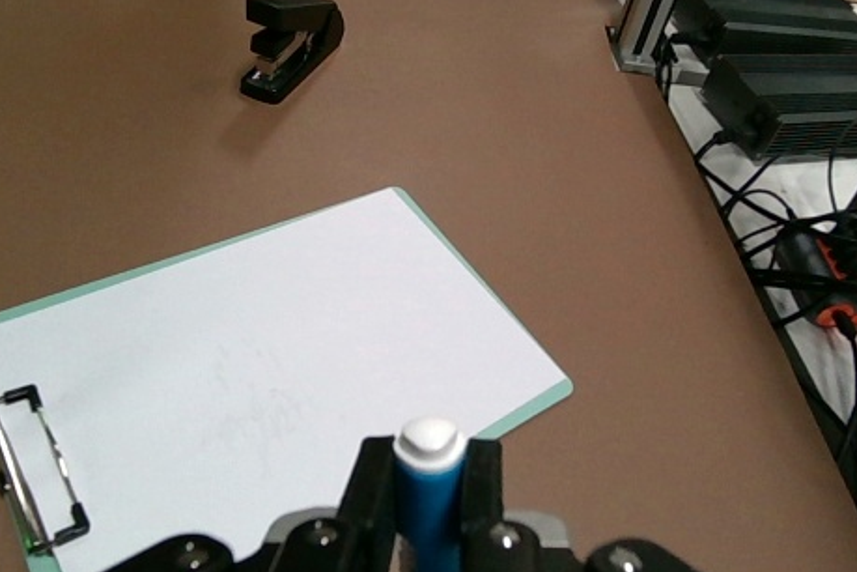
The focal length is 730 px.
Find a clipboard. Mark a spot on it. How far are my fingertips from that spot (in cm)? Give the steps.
Where the fingertips would meet: at (435, 487), depth ≈ 16.4 cm
Clipboard: at (213, 380), depth ≈ 42.8 cm
Ahead = object depth - fingertip depth = 42.8 - 16.4 = 26.4 cm
Right of the fingertips ≈ -14.9 cm
Down from the fingertips ≈ 3.3 cm
Total distance = sqrt(ahead^2 + right^2 + down^2) = sqrt(26.4^2 + (-14.9)^2 + 3.3^2) = 30.5 cm
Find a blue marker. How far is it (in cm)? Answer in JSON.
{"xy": [430, 445], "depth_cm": 14.6}
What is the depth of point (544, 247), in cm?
57.5
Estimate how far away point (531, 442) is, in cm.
44.5
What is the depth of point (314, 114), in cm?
63.7
